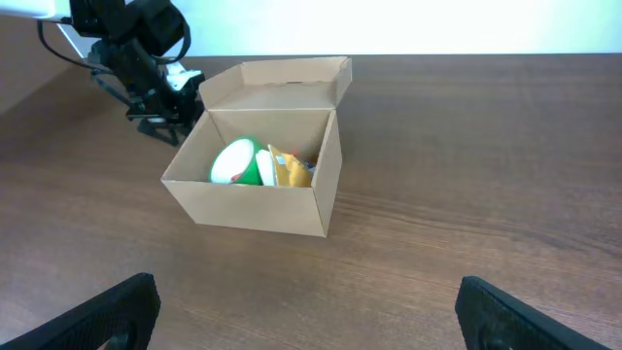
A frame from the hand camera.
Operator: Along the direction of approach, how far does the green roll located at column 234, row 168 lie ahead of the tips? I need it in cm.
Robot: Roughly 30.1 cm.
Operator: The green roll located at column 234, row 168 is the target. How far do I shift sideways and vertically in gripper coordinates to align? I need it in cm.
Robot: Left 9.7 cm and down 9.2 cm.
